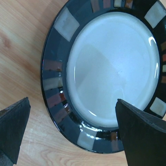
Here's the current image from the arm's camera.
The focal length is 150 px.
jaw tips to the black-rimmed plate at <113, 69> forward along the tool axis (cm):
7
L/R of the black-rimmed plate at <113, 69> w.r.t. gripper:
right
